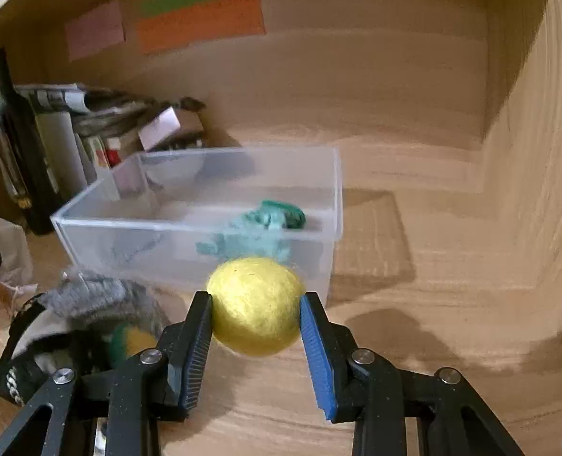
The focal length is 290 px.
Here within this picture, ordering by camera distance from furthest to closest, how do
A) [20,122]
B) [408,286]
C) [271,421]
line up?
1. [20,122]
2. [408,286]
3. [271,421]

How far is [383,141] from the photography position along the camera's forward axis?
1.308ft

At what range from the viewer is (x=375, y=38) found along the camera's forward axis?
0.32 m

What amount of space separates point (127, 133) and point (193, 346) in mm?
393

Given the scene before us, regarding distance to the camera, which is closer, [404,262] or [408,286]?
[408,286]

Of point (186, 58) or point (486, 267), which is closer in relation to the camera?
point (486, 267)

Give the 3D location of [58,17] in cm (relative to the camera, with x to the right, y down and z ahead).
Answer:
(-40.4, -40.3, 32.1)

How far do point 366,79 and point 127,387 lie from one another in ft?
1.36

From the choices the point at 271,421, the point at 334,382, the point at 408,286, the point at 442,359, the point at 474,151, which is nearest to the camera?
the point at 334,382

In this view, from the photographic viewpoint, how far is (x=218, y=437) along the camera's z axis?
0.462 feet

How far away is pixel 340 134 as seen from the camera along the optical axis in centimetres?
40.8

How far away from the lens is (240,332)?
11.3 centimetres

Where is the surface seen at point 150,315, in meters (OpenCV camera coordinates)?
(-0.098, 0.067, 0.202)

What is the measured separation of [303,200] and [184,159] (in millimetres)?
152

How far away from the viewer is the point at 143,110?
1.263 feet

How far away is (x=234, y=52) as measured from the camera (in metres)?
0.37

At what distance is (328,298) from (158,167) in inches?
10.45

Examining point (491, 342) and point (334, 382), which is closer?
point (334, 382)

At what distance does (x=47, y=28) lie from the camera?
0.34 m

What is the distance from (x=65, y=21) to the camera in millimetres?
340

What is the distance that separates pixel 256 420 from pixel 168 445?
58 millimetres

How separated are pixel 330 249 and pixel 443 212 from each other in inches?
8.85

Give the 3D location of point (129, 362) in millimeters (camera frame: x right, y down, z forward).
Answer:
(-41, 38, 68)
